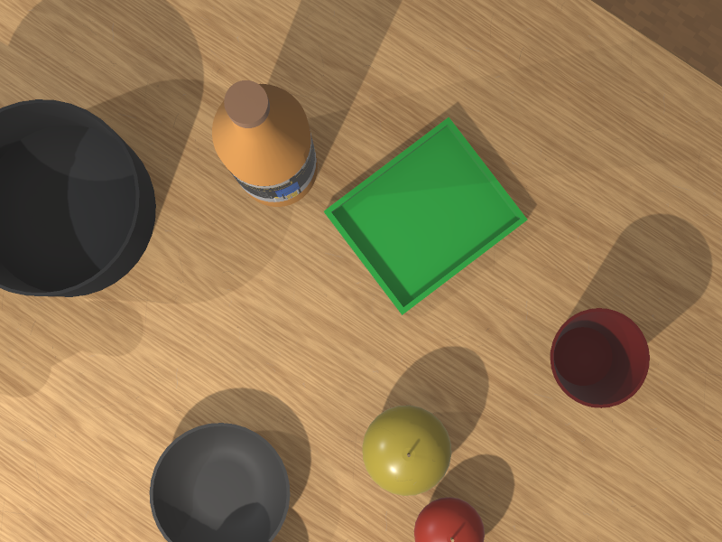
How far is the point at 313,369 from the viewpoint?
1073 millimetres

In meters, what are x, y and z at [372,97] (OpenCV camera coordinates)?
(0.011, -0.164, 1.088)

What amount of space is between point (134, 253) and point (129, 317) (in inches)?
2.76

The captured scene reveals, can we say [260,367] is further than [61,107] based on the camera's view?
Yes

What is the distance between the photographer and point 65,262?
1074 millimetres

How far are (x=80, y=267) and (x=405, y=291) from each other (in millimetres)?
304

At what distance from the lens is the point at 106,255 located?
1.07 meters

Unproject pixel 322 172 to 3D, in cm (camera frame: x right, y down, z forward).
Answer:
(-3.6, -9.2, 108.3)

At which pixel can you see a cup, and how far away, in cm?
(599, 358), 107.0 cm

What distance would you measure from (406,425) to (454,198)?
222mm

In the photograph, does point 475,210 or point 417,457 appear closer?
point 417,457

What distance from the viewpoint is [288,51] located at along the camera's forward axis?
109.0cm

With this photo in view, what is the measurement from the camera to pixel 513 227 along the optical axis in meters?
1.07

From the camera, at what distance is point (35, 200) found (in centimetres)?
107.7

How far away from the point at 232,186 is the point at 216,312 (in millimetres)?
119

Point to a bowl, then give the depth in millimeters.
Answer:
[219,487], 1063 millimeters

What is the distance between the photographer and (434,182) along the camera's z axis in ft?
3.54

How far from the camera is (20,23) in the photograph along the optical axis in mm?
1091
